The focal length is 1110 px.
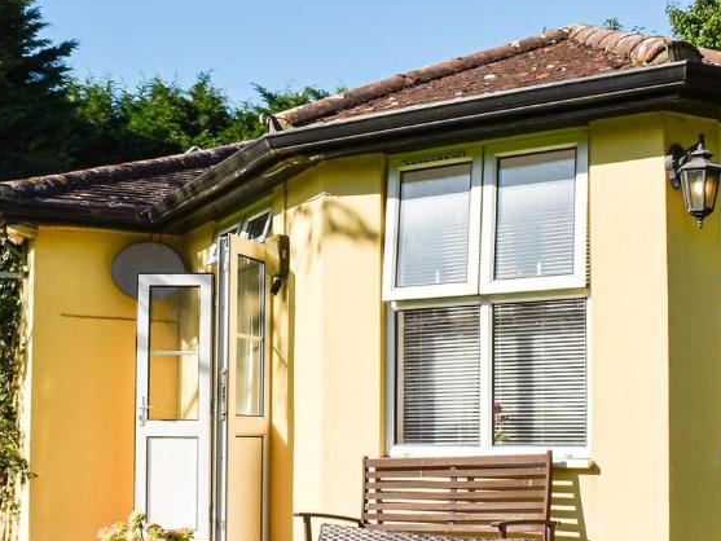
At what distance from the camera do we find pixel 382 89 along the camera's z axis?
25.6 feet

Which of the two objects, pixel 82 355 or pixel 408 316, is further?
pixel 82 355

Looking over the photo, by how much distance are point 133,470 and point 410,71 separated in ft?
14.0

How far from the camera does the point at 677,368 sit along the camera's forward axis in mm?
6284

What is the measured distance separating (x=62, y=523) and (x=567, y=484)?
15.9 ft

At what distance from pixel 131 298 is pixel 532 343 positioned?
437 cm

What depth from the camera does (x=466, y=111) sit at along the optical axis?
21.9 feet

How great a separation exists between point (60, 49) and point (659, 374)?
2233 cm

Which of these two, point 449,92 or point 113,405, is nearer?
point 449,92

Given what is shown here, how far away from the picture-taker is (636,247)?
6.41 metres

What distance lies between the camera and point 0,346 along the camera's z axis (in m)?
10.1

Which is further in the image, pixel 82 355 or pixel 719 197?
pixel 82 355

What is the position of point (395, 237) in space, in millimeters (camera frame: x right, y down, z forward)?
(228, -214, 7239)

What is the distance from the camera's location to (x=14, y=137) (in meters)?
24.1

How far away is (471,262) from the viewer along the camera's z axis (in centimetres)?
692

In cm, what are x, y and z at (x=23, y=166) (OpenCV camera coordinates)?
(-710, -219, 2329)

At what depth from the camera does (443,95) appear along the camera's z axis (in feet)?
23.7

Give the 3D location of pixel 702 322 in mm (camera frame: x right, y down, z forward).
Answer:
(1974, 305, 6419)

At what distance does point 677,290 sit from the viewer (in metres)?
6.35

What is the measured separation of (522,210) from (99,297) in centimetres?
443

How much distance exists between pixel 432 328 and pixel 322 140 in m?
1.39
